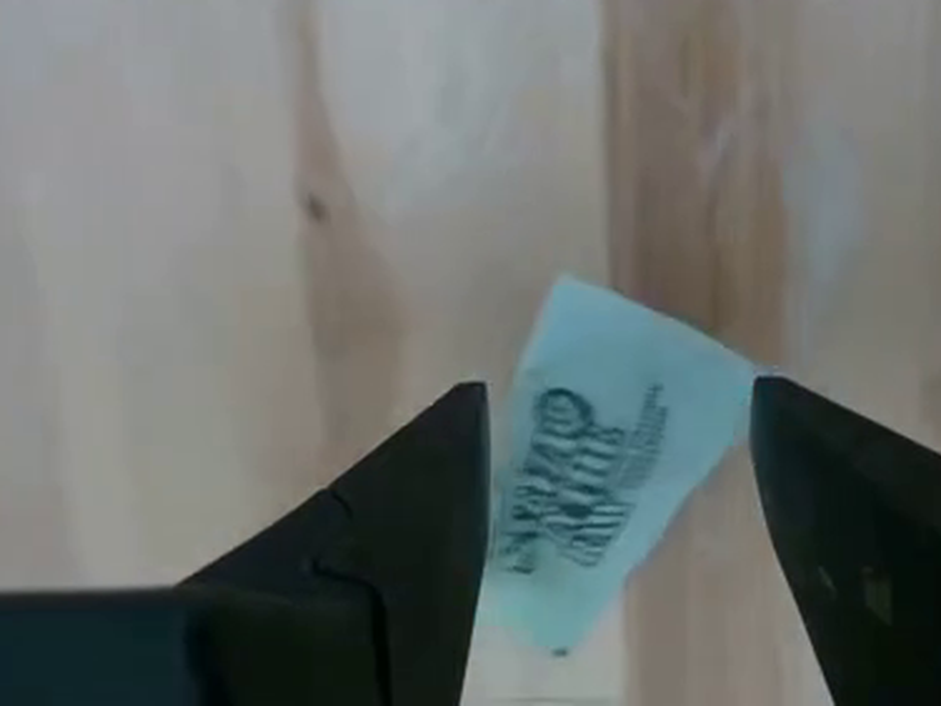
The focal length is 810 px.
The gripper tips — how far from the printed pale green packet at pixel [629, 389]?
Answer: 0.5cm
